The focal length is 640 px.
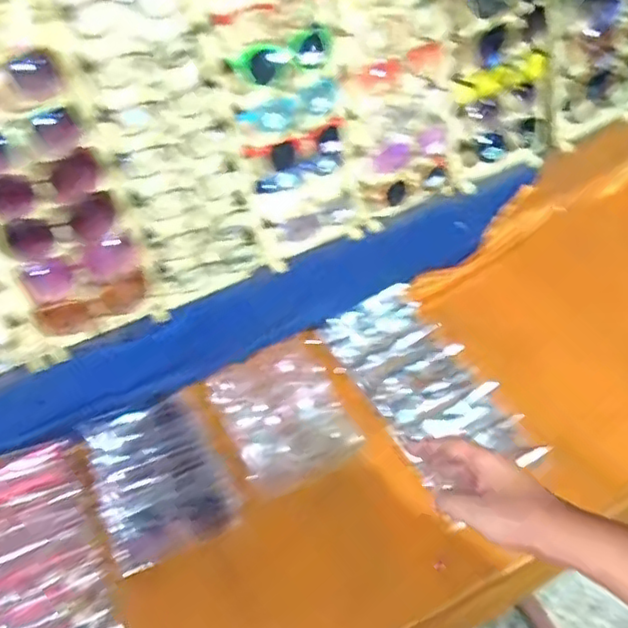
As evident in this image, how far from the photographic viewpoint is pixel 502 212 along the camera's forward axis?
3.312 feet

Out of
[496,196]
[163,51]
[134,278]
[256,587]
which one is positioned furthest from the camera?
[496,196]

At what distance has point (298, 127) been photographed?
0.809 metres

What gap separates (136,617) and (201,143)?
1.836 ft

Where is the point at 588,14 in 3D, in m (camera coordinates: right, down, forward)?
(0.396, -0.432, 0.922)

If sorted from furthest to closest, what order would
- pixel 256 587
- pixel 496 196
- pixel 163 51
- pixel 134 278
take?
1. pixel 496 196
2. pixel 134 278
3. pixel 256 587
4. pixel 163 51

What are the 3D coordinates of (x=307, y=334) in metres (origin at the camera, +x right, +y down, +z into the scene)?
(-0.009, 0.030, 0.925)

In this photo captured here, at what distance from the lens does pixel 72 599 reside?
0.733 m

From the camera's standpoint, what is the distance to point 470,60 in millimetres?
883

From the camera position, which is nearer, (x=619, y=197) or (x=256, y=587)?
(x=256, y=587)

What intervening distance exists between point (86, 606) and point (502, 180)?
824 mm

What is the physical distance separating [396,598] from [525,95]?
72.9 centimetres

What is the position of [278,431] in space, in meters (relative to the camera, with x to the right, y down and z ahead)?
(-0.048, 0.159, 0.862)

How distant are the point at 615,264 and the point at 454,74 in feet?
1.354

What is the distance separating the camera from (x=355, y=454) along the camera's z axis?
818 mm

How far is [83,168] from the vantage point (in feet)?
2.513

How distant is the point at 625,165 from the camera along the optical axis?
1.047 metres

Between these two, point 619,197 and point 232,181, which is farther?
point 619,197

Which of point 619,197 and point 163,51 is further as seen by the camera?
point 619,197

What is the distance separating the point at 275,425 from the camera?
0.870m

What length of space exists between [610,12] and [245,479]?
83.5cm

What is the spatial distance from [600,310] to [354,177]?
472mm

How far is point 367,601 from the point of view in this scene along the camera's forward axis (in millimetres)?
799
